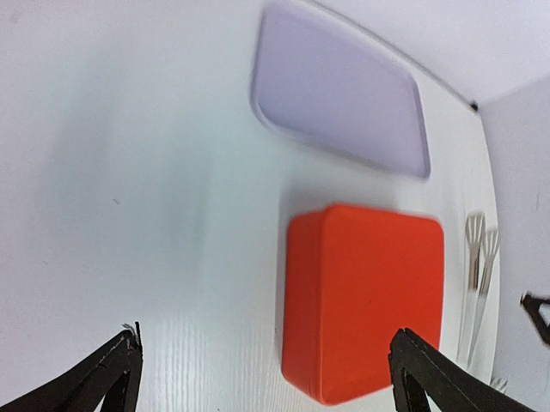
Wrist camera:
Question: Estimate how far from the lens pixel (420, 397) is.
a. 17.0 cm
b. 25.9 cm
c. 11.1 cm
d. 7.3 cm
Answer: d.

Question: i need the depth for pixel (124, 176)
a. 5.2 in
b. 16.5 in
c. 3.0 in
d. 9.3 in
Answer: d.

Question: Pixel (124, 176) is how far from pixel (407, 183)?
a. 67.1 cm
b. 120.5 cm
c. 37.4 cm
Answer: c.

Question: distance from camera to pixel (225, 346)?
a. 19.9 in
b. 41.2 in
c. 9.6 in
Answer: c.

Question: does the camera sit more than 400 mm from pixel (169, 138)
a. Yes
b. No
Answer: b.

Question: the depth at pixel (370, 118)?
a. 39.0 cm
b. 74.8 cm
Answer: a.

